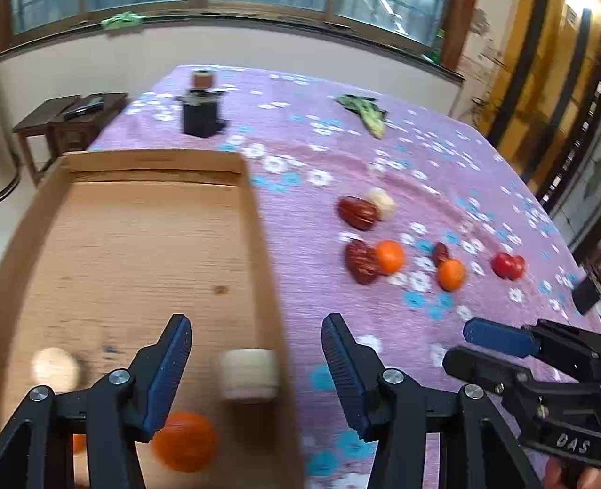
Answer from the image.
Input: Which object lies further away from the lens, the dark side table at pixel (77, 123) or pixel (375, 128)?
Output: the dark side table at pixel (77, 123)
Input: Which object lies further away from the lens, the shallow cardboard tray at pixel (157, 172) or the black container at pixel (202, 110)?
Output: the black container
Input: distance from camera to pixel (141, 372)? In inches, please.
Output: 2.8 inches
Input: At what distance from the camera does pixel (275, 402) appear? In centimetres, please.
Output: 16.1 centimetres
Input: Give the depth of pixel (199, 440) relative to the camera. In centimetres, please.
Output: 11.8 centimetres
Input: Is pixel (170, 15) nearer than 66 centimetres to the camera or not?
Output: no
